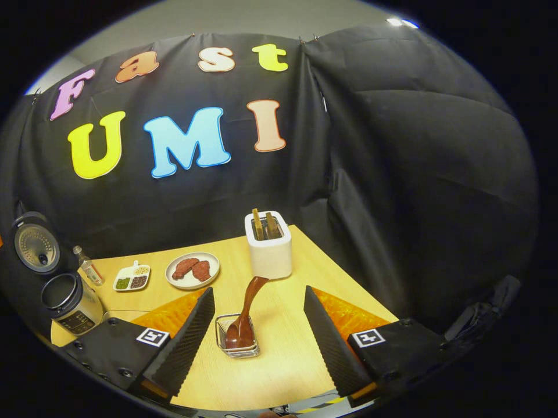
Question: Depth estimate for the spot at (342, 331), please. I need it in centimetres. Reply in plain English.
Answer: In camera coordinates, the spot at (342, 331) has a depth of 7.5 centimetres.

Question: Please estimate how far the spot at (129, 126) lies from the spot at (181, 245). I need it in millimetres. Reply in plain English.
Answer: Between the spot at (129, 126) and the spot at (181, 245), the distance is 712 millimetres.

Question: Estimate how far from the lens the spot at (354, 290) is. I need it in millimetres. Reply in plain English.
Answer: From the viewpoint of this photo, the spot at (354, 290) is 456 millimetres away.

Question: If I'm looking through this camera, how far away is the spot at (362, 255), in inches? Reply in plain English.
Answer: From the lens, the spot at (362, 255) is about 33.9 inches away.

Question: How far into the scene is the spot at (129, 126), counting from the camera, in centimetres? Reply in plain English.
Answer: The range from the camera to the spot at (129, 126) is 55.0 centimetres.

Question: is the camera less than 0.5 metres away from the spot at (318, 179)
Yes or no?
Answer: no

